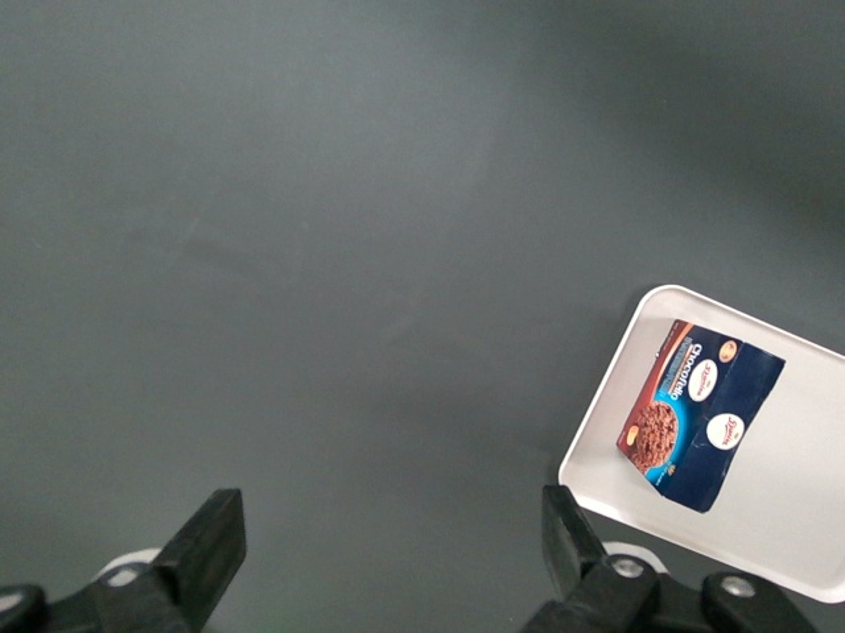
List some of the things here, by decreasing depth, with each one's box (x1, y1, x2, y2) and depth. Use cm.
white plastic tray: [558, 286, 845, 603]; 57.3 cm
dark blue food box: [617, 320, 784, 513]; 45.3 cm

